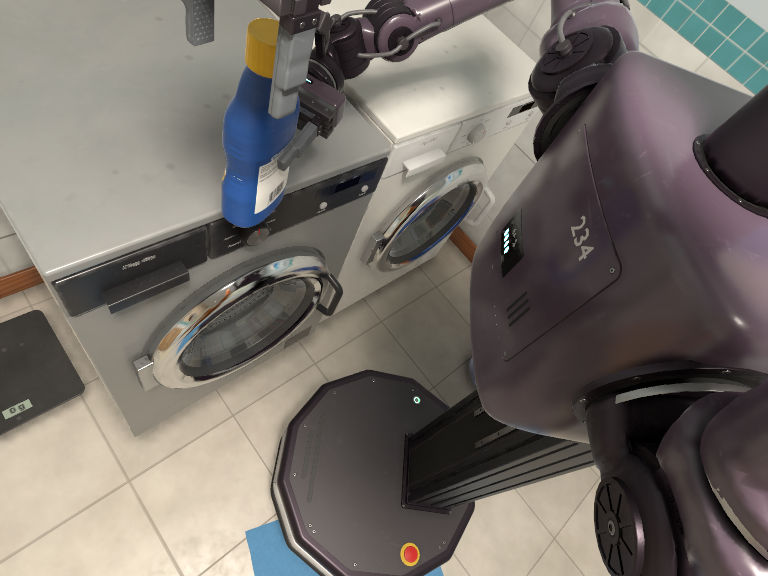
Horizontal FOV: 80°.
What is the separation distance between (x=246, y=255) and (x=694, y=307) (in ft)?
2.410

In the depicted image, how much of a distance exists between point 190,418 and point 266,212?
2.977 feet

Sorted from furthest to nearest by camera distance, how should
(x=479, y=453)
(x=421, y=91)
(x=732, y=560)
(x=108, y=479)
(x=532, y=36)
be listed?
(x=532, y=36) → (x=108, y=479) → (x=421, y=91) → (x=479, y=453) → (x=732, y=560)

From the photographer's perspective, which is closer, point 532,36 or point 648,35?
point 648,35

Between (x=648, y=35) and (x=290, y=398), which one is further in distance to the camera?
(x=290, y=398)

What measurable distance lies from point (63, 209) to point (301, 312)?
63.2 cm

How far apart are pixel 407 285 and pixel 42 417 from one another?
120.8 cm

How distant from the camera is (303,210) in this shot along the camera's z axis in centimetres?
84.7

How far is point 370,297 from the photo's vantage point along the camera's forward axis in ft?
5.645

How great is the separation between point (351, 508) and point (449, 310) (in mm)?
901

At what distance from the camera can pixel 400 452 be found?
118.9cm

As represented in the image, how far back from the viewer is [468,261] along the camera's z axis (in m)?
1.967

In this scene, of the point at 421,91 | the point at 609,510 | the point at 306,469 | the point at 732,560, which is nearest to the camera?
the point at 732,560

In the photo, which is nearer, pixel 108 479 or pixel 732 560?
pixel 732 560

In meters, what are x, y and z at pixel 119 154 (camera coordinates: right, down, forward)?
(-0.397, -0.200, 0.690)

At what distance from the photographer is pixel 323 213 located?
3.009 ft

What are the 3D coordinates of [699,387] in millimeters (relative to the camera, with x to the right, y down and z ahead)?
(185, 58, 269)

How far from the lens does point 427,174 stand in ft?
3.796

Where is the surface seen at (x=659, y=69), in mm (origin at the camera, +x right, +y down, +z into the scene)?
(229, -182, 383)

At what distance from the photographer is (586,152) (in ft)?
1.212

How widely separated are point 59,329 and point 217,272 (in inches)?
32.68

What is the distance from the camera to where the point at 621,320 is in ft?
1.003

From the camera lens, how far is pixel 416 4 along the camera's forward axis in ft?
2.100
